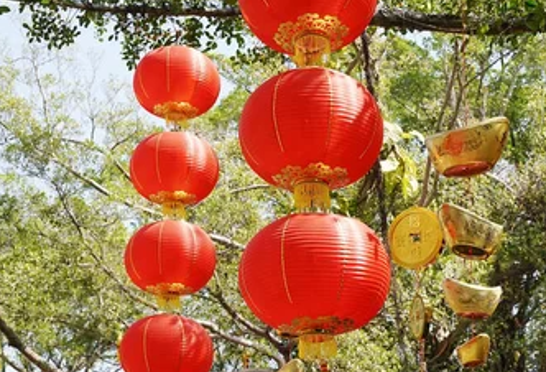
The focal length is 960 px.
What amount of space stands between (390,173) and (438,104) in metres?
3.57

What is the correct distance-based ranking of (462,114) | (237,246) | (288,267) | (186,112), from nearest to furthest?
(288,267)
(186,112)
(462,114)
(237,246)

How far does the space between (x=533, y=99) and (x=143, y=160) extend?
6999 millimetres

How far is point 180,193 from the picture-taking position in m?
5.86

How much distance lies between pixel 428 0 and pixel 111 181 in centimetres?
634

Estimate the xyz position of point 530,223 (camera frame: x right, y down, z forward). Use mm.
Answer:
(2803, 403, 10493)

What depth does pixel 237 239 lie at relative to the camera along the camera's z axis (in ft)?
33.6

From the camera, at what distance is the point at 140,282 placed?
18.9 feet

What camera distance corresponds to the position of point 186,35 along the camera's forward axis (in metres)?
6.25

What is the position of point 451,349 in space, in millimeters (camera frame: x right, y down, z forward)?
(1892, 1736, 10216)

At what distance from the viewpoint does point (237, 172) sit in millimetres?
10854

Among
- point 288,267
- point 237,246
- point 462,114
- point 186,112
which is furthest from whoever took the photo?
point 237,246

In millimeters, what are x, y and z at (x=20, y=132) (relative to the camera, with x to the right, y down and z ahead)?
(-2985, -632, 11286)

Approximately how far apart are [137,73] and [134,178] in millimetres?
646

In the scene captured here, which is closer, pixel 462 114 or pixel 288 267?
pixel 288 267

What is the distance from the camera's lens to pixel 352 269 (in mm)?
3752

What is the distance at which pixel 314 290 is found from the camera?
369cm

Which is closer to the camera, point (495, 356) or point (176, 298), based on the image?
point (176, 298)

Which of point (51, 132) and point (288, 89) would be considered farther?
point (51, 132)

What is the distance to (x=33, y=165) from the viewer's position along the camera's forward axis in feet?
36.9

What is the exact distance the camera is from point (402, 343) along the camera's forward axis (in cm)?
920

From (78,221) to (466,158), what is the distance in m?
7.74

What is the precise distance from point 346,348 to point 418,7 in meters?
3.52
